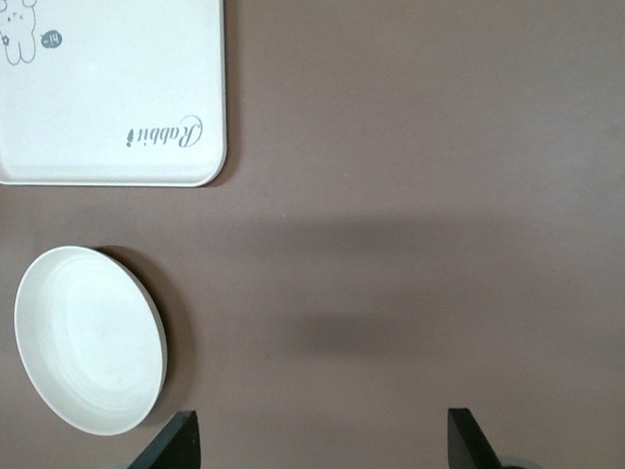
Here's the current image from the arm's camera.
do i go right to grab the plate at (87,339)? Yes or no?
no
Does the tray at (110,98) lie left or right of the jaws?
That's left.
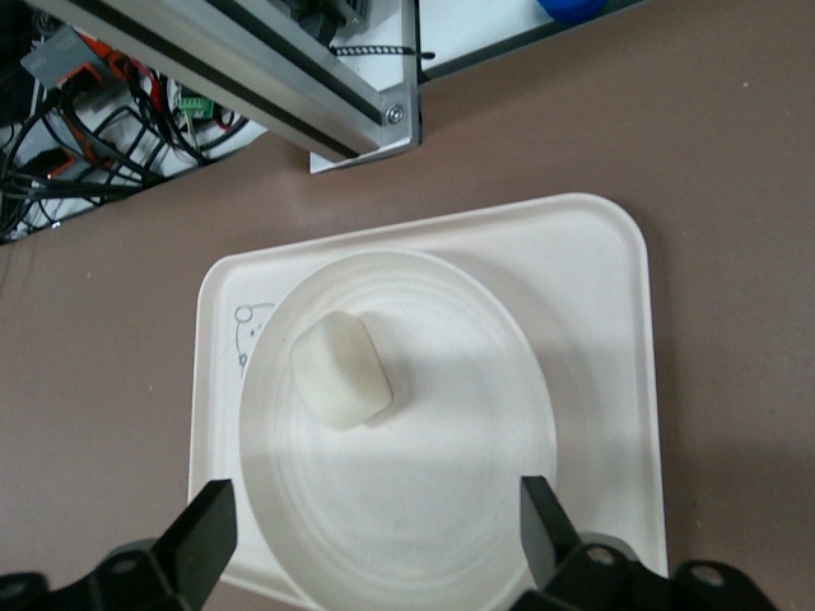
do i go right to grab the bun? Yes or no?
no
